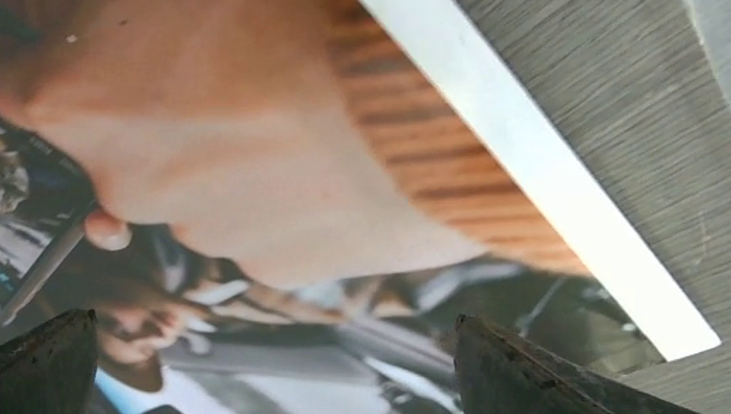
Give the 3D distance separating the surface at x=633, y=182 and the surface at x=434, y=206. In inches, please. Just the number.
2.1
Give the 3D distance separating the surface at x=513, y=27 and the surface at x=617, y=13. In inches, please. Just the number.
0.9
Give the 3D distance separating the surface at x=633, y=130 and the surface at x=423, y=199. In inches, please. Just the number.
2.2
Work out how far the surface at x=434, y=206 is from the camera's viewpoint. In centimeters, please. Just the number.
17.9
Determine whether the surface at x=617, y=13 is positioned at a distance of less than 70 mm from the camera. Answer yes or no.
No.
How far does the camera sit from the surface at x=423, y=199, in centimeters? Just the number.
17.8
